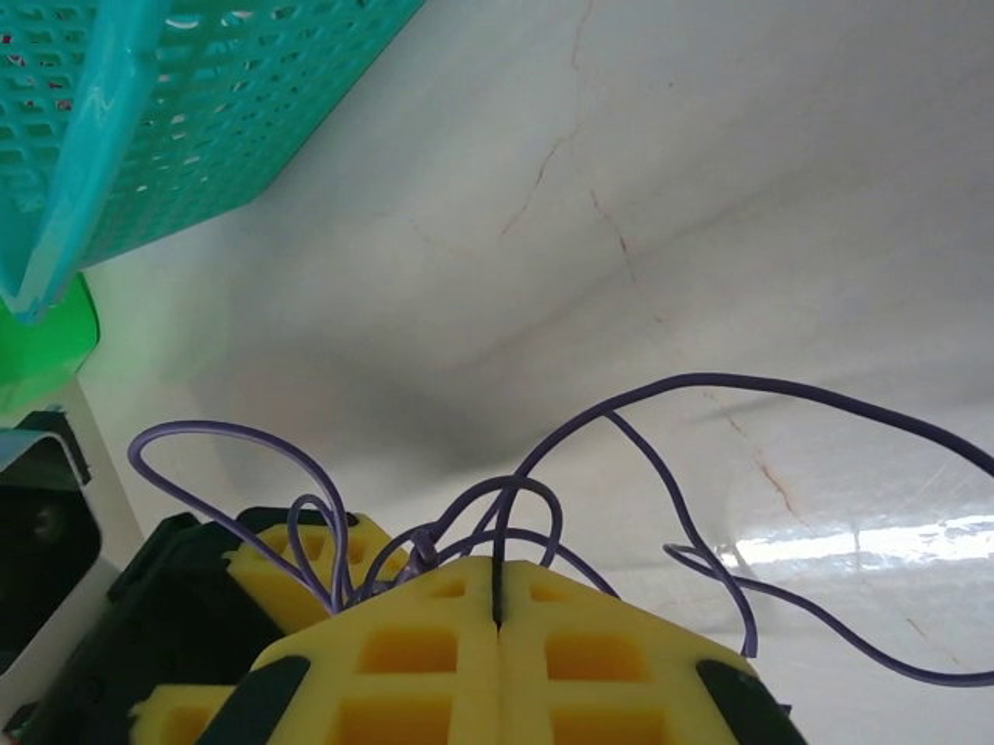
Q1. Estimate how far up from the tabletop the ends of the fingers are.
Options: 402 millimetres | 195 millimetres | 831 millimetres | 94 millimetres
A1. 94 millimetres

